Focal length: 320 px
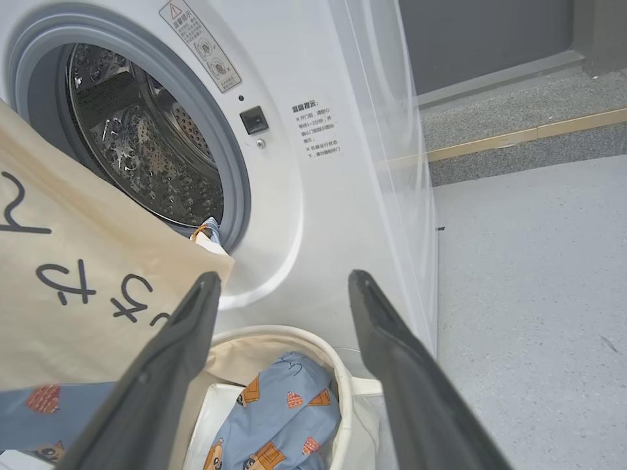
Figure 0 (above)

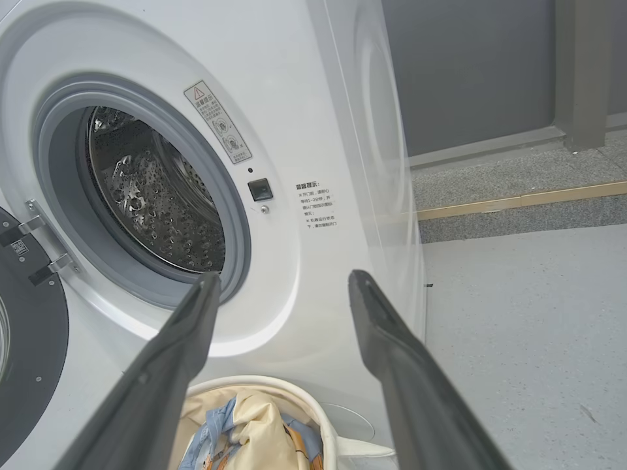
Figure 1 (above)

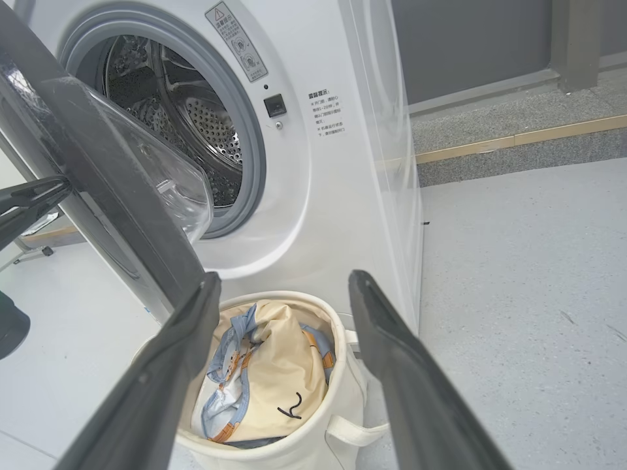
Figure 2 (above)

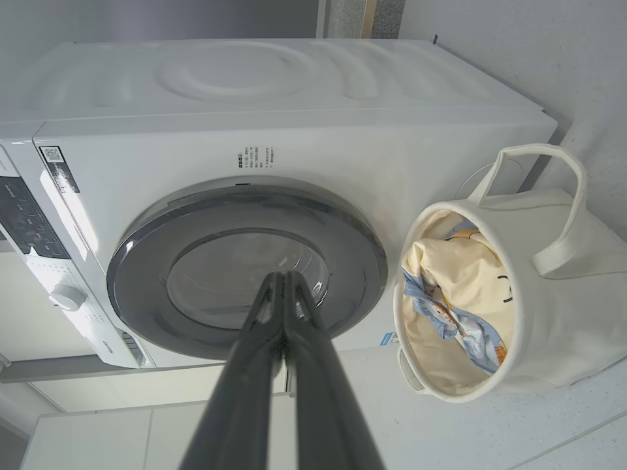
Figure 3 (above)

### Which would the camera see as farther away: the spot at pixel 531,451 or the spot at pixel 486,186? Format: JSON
{"result": "spot at pixel 531,451"}

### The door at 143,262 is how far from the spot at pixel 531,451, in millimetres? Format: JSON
{"result_mm": 776}

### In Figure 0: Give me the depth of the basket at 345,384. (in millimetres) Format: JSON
{"result_mm": 358}

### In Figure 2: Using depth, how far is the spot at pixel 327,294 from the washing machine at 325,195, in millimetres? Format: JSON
{"result_mm": 189}

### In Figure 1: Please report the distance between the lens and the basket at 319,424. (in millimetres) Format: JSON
{"result_mm": 410}

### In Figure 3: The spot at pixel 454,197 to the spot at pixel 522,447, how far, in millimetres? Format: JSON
{"result_mm": 514}

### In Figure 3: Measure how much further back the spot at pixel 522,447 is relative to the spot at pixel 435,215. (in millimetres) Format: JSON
{"result_mm": 133}

